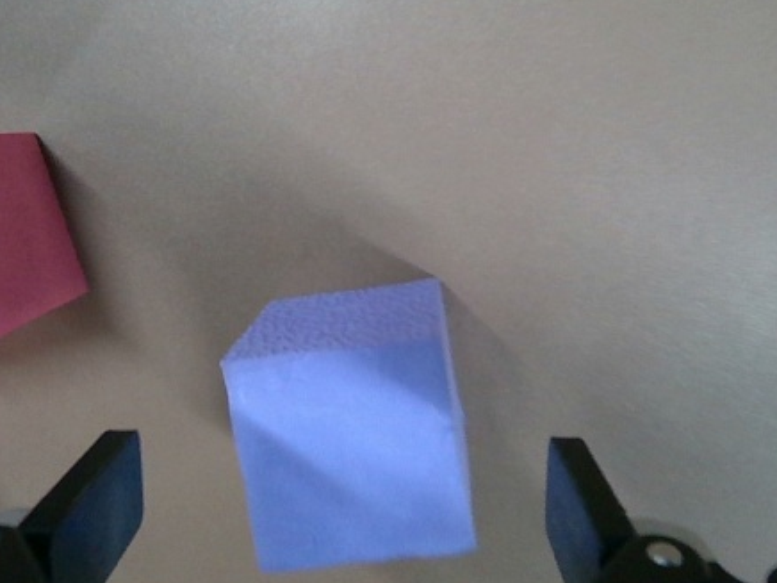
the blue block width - 6.0 centimetres
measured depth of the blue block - 17.9 centimetres
